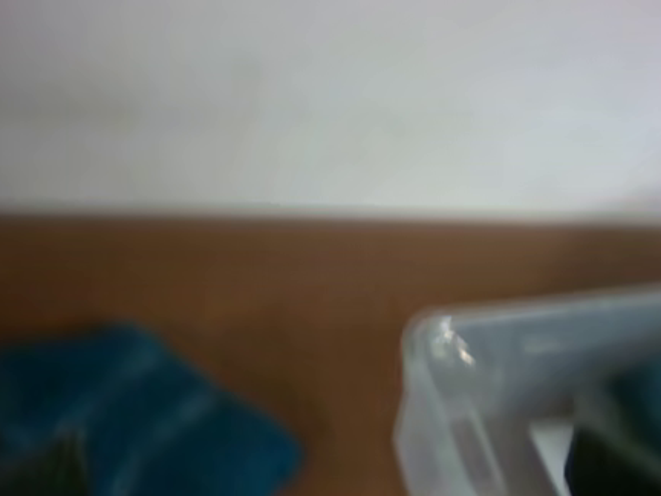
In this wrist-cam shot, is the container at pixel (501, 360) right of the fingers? Yes
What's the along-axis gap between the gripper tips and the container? ~23.4 cm
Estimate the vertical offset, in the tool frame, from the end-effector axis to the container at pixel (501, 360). Down: 14.6 cm
